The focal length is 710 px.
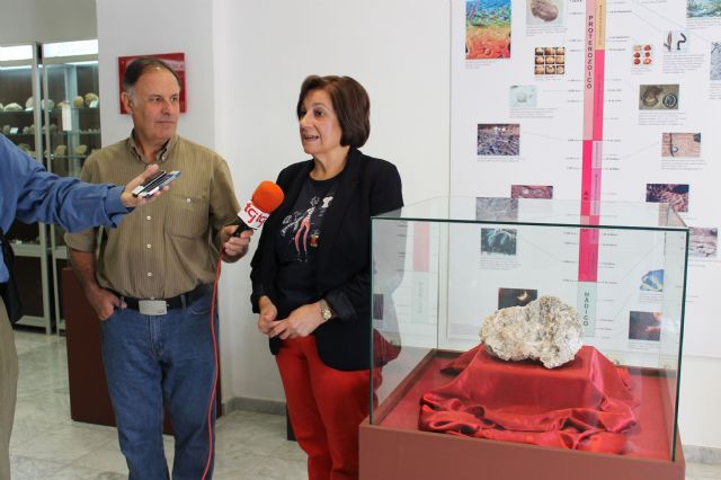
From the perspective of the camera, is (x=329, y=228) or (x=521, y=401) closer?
(x=521, y=401)

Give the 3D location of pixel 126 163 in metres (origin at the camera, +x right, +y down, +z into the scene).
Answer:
(-0.83, -0.27, 2.53)

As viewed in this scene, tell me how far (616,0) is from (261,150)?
1.94 metres

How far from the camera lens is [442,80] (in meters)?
3.55

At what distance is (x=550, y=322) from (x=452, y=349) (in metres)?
0.26

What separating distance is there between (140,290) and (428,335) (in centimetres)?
116

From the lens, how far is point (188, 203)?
2506 millimetres

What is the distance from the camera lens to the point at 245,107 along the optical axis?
3947mm

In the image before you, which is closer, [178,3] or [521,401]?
[521,401]

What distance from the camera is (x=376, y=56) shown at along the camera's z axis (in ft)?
12.0

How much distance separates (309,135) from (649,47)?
192 centimetres

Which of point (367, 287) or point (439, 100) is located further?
point (439, 100)

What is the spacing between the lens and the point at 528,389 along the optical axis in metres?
1.55

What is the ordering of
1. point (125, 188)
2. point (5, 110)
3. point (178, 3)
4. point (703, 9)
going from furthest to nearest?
point (5, 110) → point (178, 3) → point (703, 9) → point (125, 188)

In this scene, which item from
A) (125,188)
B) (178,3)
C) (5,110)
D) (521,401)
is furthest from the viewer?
(5,110)

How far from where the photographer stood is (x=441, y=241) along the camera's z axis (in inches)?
63.1

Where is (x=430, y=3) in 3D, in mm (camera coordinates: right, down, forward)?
(348, -1167, 3520)

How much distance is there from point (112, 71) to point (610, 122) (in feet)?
8.91

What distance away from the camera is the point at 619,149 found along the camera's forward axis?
131 inches

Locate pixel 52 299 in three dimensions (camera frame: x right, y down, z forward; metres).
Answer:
(-2.69, 0.52, 6.22)

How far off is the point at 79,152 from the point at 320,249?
4589 millimetres

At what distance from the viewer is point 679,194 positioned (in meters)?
3.31

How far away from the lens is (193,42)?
152 inches
